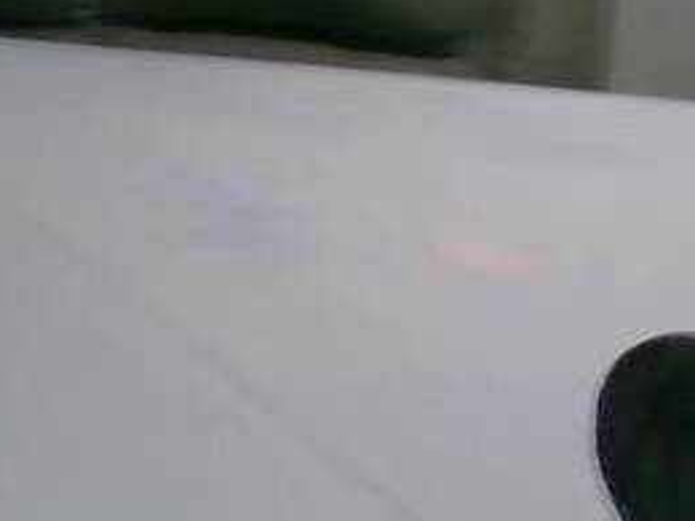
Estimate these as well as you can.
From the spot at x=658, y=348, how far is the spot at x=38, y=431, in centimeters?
23.4 centimeters
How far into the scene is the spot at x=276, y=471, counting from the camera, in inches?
11.9 inches
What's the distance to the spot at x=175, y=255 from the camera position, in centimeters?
44.9 centimeters
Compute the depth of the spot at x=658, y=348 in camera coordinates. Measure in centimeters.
10.5 centimeters
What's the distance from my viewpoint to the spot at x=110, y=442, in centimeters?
30.5 centimeters
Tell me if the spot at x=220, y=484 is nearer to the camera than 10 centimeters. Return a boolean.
false
